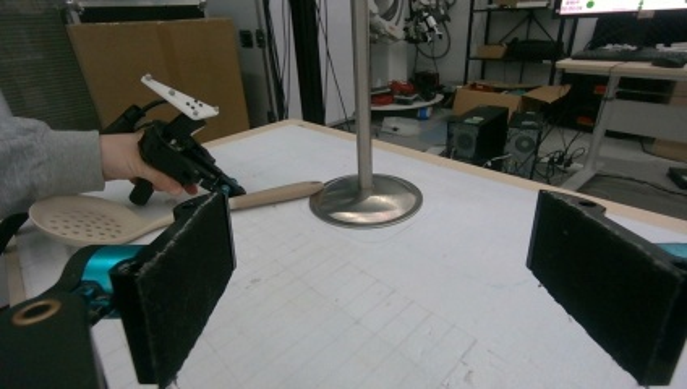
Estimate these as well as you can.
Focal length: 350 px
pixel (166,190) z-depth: 43.9 cm
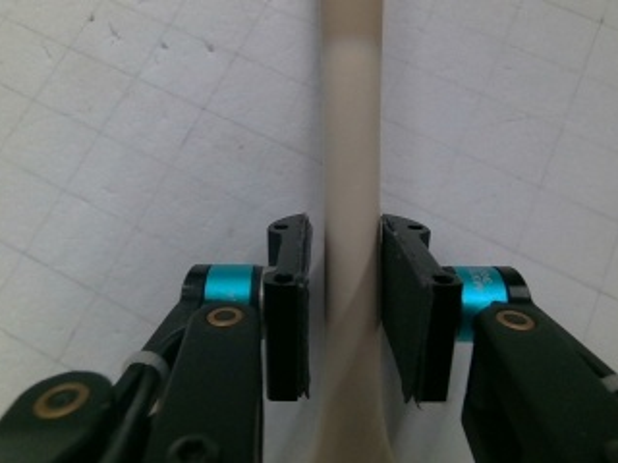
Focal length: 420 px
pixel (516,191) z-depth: 11.7 cm
